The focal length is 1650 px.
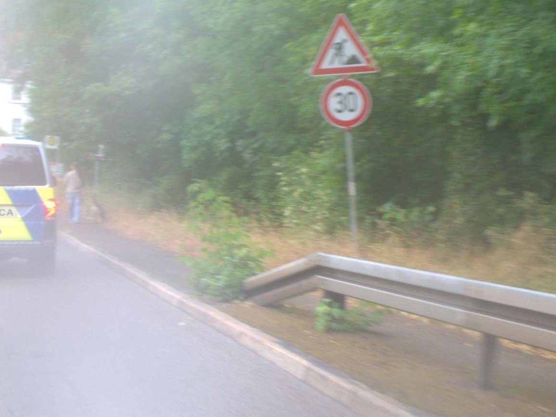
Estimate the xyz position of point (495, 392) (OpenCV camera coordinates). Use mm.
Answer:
(1343, 1125, 10254)

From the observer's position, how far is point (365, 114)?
20.2 metres

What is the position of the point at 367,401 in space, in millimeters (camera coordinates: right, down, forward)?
(557, 1198, 10335)

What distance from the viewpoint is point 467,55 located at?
557 inches

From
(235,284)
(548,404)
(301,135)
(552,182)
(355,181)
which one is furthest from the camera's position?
(301,135)

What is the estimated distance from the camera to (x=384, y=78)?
2168cm

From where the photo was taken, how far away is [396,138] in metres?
20.8

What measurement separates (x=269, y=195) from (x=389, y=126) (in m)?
9.81

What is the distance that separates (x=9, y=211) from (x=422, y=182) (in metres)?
5.65

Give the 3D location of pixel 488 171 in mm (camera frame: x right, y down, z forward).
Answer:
(2625, -464, 20752)

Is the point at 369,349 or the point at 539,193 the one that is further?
the point at 539,193

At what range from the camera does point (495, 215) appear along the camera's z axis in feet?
67.1

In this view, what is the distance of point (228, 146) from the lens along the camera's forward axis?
3270cm

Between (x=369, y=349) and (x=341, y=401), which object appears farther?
(x=369, y=349)

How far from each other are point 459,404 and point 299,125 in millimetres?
18972

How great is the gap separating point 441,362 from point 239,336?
328cm

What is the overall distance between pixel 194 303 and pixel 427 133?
523 cm

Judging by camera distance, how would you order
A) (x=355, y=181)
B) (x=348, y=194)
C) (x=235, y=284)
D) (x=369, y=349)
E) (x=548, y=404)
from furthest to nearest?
(x=348, y=194) → (x=355, y=181) → (x=235, y=284) → (x=369, y=349) → (x=548, y=404)

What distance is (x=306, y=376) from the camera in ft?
39.6

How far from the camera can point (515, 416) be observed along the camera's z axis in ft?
30.5

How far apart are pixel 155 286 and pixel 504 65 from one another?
890 centimetres

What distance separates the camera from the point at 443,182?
21560 mm

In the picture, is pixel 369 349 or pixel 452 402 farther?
pixel 369 349
